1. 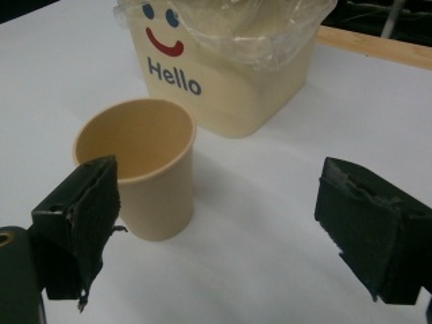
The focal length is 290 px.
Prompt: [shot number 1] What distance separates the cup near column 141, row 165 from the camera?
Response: 22.1 centimeters.

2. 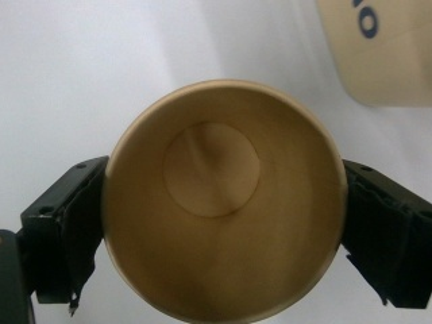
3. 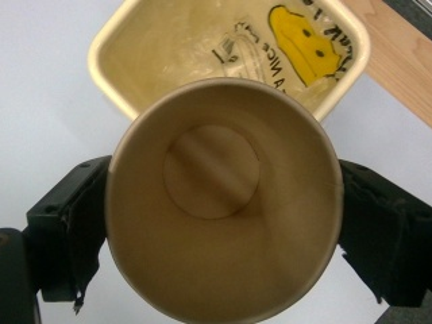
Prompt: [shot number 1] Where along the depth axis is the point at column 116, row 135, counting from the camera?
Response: 19.9 centimeters.

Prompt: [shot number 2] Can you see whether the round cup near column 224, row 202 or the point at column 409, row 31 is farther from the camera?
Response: The round cup near column 224, row 202.

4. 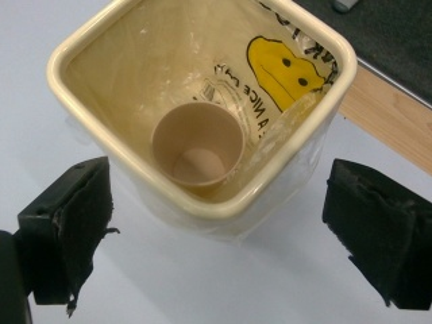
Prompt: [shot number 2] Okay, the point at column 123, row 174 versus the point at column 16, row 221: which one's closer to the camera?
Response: The point at column 123, row 174.

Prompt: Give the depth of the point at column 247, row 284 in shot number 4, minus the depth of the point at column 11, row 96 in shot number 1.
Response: -7.2 centimeters.

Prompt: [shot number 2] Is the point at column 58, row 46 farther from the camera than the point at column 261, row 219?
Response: Yes.

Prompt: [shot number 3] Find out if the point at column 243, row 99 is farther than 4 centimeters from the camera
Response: Yes.

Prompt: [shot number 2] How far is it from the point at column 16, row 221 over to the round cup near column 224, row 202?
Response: 15.1 centimeters.

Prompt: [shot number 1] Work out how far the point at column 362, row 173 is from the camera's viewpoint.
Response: 8.8 centimeters.

